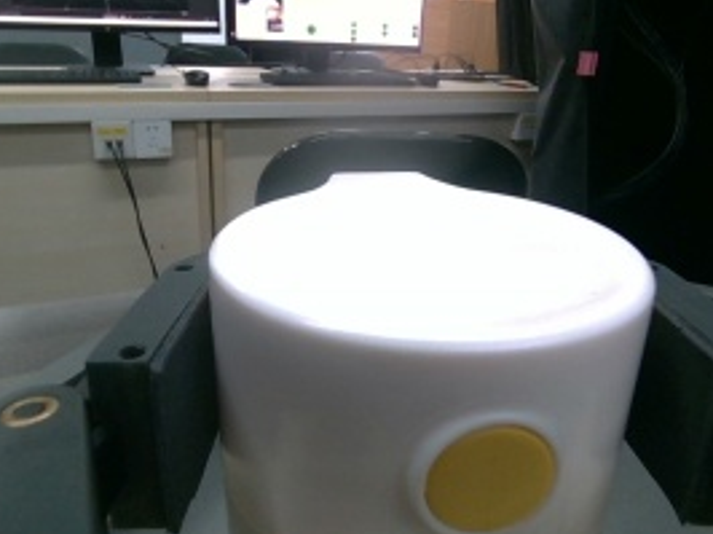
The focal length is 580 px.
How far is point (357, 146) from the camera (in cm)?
89.5
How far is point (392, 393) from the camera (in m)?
0.06
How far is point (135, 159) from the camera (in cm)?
137.8
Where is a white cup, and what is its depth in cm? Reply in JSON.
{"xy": [430, 307], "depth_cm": 6.7}
